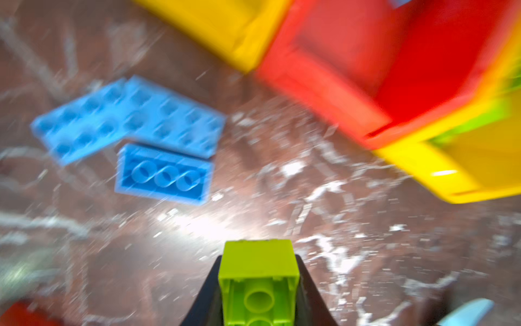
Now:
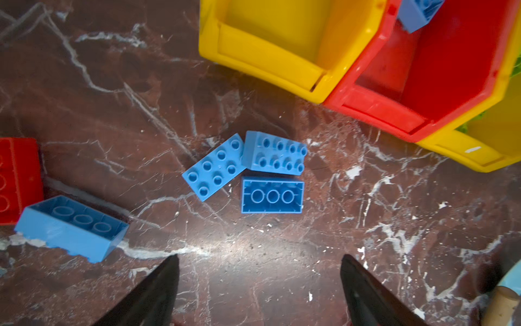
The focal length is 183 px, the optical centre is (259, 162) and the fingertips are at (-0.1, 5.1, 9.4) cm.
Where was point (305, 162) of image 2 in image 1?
[226, 142]
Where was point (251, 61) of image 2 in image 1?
out of view
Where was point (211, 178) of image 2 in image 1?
[77, 134]
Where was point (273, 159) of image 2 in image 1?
[165, 127]
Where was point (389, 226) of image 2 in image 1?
[327, 239]
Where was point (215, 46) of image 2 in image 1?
out of view
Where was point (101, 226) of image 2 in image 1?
out of view
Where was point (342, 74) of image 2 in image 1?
[271, 22]
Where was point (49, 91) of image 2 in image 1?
out of view
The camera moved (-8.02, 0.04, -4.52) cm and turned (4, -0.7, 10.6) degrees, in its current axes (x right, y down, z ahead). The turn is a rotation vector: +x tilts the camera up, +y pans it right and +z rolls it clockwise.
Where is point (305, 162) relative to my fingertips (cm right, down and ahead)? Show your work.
In image 1: (226, 142)
Lens distortion: small
With the camera's turn undone = (226, 142) rotated by (-4, 0.7, -10.6) degrees = (226, 161)
Disparity in x = 226 − 305 = -79 px
Pixels from centre = 226 − 259 = -33 px
Depth = (focal length × move right − pixels from centre × move ahead) ÷ disparity = (183 × (-8.02) − (-33) × (-4.52)) ÷ (-79) = (-1467.66 − 149.16) ÷ (-79) = -1616.82 ÷ (-79) = 20.5 cm
Right of the camera = (x − centre x) × depth ÷ focal length = (305 − 259) × 20.5 ÷ 183 = 5.2 cm
Down from the camera = (y − centre y) × depth ÷ focal length = (162 − 162) × 20.5 ÷ 183 = 0.0 cm
From the fingertips = (right, down, depth) − fingertips = (5.2, 0.0, 20.5) − (-0.1, 5.1, 9.4) = (5.3, -5.1, 11.1) cm
Between the fingers? no
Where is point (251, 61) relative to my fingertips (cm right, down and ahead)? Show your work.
In image 1: out of view, so can't triangulate
Depth ≈ 15.5 cm
Right of the camera ≈ -0.7 cm
Down from the camera ≈ -8.0 cm
From the fingertips = (right, down, depth) − fingertips = (-0.7, -8.0, 15.5) − (-0.1, 5.1, 9.4) = (-0.6, -13.1, 6.1) cm
Between the fingers? no
